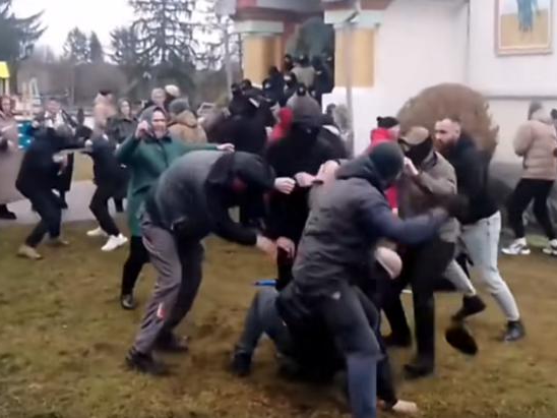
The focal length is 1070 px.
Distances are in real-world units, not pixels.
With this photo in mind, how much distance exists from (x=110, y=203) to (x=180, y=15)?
32877 mm

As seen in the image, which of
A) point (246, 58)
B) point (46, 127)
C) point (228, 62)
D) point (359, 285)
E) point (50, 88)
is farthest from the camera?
point (50, 88)

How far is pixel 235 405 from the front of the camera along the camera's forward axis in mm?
6836

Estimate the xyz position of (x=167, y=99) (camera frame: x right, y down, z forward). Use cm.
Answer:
(-135, -133, 1300)

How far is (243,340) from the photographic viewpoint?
750 centimetres

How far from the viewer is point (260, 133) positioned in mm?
12575

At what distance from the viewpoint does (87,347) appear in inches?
322

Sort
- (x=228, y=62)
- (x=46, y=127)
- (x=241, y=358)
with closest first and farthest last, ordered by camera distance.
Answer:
(x=241, y=358)
(x=46, y=127)
(x=228, y=62)

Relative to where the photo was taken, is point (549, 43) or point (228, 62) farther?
point (228, 62)

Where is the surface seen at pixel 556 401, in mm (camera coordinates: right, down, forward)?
(1818, 1257, 6928)

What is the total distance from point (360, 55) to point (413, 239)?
10608 millimetres

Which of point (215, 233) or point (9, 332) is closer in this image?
point (215, 233)

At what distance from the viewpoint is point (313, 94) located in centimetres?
1665

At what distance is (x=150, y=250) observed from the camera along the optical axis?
7343 mm

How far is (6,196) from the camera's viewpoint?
1458 centimetres

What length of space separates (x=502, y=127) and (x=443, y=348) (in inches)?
321

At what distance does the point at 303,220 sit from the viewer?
7541mm

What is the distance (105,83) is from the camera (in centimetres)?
4930

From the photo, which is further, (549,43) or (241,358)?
(549,43)

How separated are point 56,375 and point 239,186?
1.96m

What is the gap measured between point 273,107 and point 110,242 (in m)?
2.86

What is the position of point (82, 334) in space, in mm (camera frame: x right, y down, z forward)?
(-1565, 1000, 8591)

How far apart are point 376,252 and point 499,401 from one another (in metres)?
1.36
